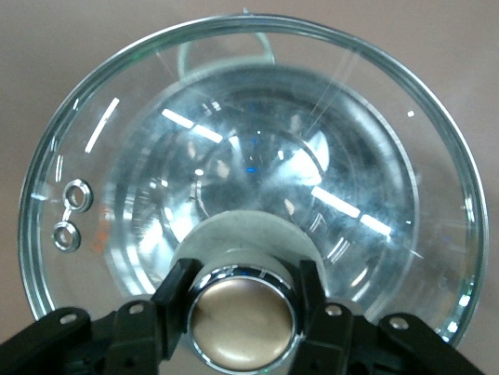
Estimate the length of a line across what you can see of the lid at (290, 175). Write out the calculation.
Actual size ≈ 22.6 cm
Opposite edges: (32, 159), (480, 187)
Size in pixels = √((480 - 32)² + (187 - 159)²) = 449 px
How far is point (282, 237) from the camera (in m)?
0.151
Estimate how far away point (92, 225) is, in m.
0.212
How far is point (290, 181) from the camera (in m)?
0.252
